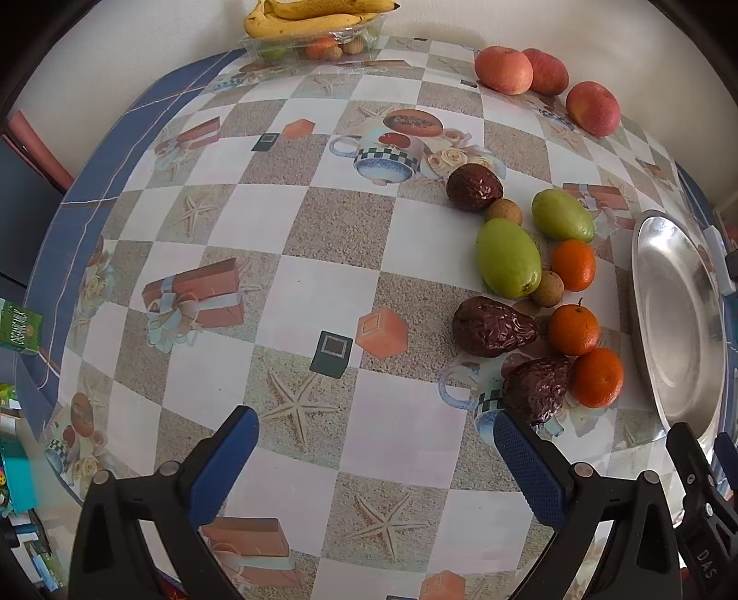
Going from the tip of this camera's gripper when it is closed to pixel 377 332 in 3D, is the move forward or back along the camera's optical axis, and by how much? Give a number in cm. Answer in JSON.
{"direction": "forward", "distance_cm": 3.5}

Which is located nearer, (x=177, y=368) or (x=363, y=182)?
(x=177, y=368)

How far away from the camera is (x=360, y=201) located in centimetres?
18.8

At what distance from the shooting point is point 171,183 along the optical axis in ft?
0.66

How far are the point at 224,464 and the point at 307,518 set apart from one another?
3.75 inches

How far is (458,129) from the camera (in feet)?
0.67

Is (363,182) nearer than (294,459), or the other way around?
(294,459)

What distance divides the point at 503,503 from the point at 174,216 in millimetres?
334

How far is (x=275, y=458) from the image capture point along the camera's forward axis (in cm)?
14.9

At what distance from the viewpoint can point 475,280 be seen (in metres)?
0.17

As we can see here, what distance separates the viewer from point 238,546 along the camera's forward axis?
12.9cm

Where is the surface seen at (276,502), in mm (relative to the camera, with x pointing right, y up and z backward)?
(-59, -108, -141)

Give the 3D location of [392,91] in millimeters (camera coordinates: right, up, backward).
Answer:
(19, 240, -218)

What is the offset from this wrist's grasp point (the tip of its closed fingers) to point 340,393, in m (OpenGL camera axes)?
(-0.019, -0.004, -0.027)

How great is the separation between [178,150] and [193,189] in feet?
0.28

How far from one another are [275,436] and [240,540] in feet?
0.27

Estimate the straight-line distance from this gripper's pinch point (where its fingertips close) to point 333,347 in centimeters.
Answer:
4.6

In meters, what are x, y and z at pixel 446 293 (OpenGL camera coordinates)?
(0.045, 0.020, -0.172)

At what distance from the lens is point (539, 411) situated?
12.4 cm

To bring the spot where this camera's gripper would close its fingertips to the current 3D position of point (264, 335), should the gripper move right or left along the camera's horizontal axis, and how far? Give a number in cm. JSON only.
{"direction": "left", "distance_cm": 6.6}

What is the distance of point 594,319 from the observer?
13.9cm

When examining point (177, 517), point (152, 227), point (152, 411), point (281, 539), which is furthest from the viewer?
point (152, 227)

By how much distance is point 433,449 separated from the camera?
0.15 m

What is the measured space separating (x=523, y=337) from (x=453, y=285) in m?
0.06

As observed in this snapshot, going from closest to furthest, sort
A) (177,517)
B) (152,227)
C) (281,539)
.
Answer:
(177,517) < (281,539) < (152,227)

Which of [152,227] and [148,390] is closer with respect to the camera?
[148,390]

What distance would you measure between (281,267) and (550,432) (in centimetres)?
20.8
